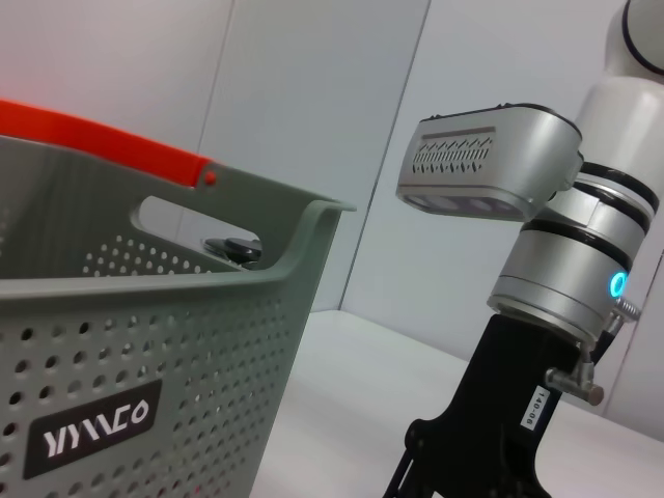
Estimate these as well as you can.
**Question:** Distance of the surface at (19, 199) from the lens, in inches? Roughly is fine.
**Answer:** Roughly 17 in.

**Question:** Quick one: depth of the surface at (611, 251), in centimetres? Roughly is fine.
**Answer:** Roughly 32 cm.

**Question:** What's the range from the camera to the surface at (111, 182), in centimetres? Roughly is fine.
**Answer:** Roughly 45 cm.

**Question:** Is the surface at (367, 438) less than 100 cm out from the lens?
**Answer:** Yes.

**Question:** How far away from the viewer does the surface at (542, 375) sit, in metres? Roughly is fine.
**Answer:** Roughly 0.31 m.

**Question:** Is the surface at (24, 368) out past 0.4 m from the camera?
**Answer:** No.

